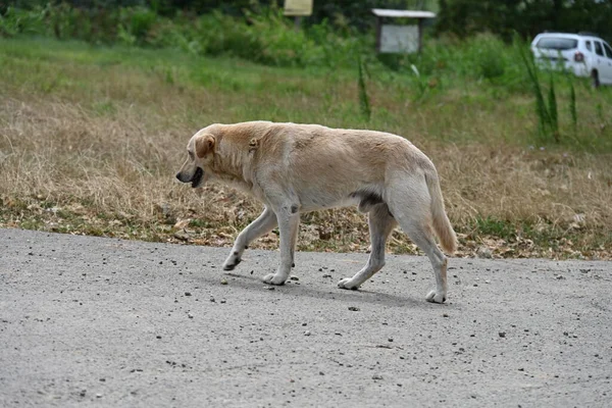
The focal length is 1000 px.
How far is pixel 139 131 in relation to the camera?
12.8 m

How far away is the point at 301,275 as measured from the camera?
8.26 meters

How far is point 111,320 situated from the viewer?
246 inches

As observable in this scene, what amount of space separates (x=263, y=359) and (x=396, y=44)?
2671cm

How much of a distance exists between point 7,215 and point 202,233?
1.95 meters

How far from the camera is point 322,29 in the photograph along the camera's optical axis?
3366 cm

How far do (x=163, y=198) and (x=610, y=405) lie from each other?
20.1 ft

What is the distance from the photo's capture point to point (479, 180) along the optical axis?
11.8 meters

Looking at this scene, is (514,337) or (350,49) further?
(350,49)

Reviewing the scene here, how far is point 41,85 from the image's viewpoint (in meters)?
16.0

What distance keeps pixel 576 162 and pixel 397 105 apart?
181 inches

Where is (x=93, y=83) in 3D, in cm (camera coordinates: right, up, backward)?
(-370, 210, -1744)

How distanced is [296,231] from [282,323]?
4.71 ft

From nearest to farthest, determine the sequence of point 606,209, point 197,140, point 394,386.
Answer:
point 394,386, point 197,140, point 606,209

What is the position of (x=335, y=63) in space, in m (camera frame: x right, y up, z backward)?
(0.81, 3.89, -27.80)

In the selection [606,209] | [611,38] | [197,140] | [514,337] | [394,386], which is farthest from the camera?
[611,38]

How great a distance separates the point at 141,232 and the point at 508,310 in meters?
3.89

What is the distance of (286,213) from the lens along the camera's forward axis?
7781 mm

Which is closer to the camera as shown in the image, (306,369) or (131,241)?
(306,369)

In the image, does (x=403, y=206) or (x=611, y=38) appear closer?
(x=403, y=206)

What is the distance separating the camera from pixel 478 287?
8211mm

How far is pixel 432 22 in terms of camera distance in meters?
45.1

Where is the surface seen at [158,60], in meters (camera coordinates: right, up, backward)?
(-3.64, 3.54, -24.75)
